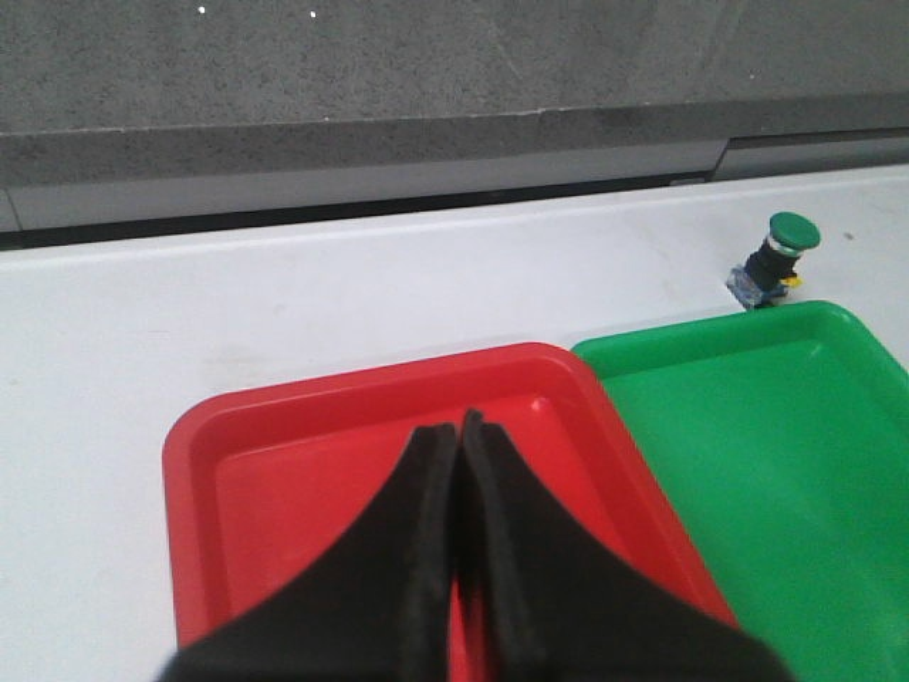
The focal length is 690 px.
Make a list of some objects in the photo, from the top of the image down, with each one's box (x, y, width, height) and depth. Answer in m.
- green plastic tray: [574, 303, 335, 379]; 0.481 m
- red plastic tray: [163, 344, 571, 301]; 0.401 m

